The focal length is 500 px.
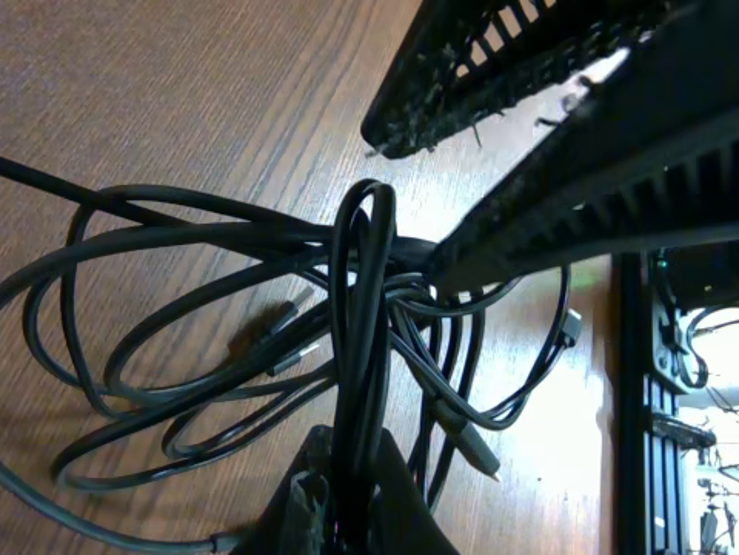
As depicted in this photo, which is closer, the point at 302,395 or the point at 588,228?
the point at 588,228

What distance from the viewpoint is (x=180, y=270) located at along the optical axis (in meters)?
0.213

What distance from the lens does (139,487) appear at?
183 millimetres

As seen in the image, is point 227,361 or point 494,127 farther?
point 494,127

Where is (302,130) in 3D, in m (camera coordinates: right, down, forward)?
(-0.037, -0.081, 0.275)

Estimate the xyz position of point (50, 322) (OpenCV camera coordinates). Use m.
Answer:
(-0.116, 0.017, 0.178)

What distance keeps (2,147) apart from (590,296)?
40.8 centimetres

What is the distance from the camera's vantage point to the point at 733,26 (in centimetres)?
6.0

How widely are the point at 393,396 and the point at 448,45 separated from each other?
196mm

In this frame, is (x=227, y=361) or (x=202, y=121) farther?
(x=202, y=121)

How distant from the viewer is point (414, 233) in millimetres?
309

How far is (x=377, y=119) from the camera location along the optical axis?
4.58 inches

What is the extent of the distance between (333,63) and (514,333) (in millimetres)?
213

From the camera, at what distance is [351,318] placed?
0.087 metres

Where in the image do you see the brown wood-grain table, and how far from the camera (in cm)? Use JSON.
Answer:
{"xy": [51, 107], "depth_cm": 19.7}

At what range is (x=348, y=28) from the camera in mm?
319

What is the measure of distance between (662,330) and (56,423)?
44.0cm

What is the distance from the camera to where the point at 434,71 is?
0.111 meters

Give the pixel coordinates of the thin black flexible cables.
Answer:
(359, 339)
